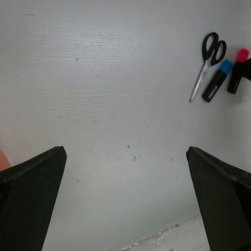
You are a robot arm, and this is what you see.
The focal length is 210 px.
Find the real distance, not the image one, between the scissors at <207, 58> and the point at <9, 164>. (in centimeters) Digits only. 40.8
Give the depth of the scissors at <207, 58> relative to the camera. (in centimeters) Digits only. 42.4
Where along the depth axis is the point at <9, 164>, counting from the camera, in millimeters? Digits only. 273
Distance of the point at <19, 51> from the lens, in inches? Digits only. 11.2
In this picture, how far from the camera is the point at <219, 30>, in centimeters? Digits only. 43.6
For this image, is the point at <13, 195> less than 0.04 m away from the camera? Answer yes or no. No
